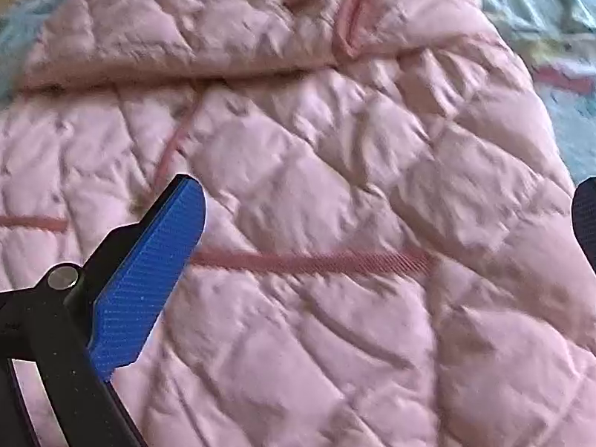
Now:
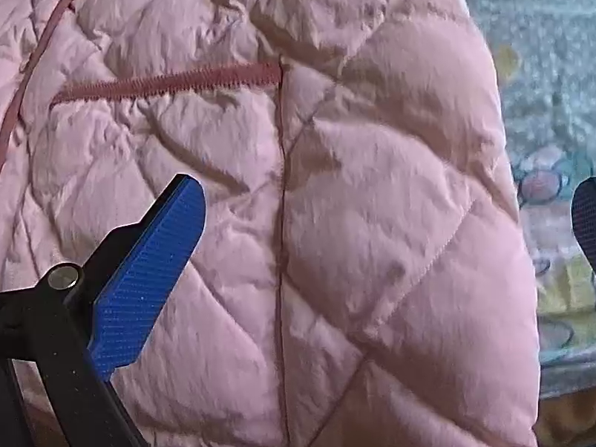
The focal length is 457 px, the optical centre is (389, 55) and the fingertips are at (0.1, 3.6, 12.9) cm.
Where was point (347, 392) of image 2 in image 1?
out of view
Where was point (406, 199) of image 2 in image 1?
[544, 372]
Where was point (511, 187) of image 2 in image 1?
out of view
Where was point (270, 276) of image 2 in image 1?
[434, 432]
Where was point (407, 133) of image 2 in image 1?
[540, 319]
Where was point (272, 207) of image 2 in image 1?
[431, 379]
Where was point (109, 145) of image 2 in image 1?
[264, 318]
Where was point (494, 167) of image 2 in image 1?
out of view
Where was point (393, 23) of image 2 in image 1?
[526, 223]
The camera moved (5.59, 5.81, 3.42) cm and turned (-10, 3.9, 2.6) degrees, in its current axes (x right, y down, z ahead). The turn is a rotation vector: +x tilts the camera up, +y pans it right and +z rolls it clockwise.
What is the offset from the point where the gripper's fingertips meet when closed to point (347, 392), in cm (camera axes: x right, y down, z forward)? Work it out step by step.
Same point in image 1: out of view, so can't triangulate
Depth ≈ 11.0 cm
Right of the camera ≈ -1.3 cm
Down from the camera ≈ 10.2 cm
From the fingertips = (right, down, depth) - fingertips = (-1.3, 10.2, 11.0) - (0.1, 3.6, 12.9) = (-1.4, 6.6, -1.9) cm
Between the fingers? no
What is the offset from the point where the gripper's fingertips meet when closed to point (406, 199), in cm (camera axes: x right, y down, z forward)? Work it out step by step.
Same point in image 1: (544, 372)
Lens distortion: too large to triangulate
Depth ≈ 14.6 cm
Right of the camera ≈ 0.6 cm
Down from the camera ≈ 4.8 cm
From the fingertips = (right, down, depth) - fingertips = (0.6, 4.8, 14.6) - (0.1, 3.6, 12.9) = (0.5, 1.2, 1.7) cm
Between the fingers? maybe
